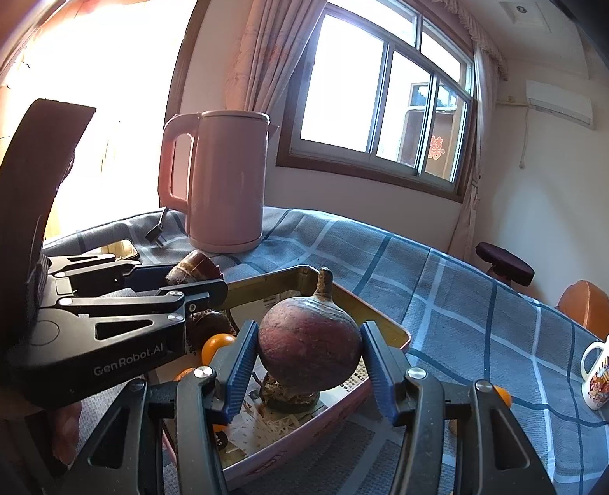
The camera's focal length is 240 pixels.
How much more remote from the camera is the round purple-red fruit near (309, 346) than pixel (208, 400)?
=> Measured from the camera, the round purple-red fruit near (309, 346) sits behind pixel (208, 400) by 0.028 meters.
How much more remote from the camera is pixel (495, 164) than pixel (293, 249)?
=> Measured from the camera, pixel (495, 164) sits behind pixel (293, 249) by 1.312 meters.
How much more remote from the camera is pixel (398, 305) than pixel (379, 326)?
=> Measured from the camera, pixel (398, 305) sits behind pixel (379, 326) by 0.078 meters.
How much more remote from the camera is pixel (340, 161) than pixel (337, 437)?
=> Measured from the camera, pixel (340, 161) sits behind pixel (337, 437) by 1.134 meters.
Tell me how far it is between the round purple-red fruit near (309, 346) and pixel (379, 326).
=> The distance from the round purple-red fruit near (309, 346) to pixel (379, 326) is 0.140 meters.
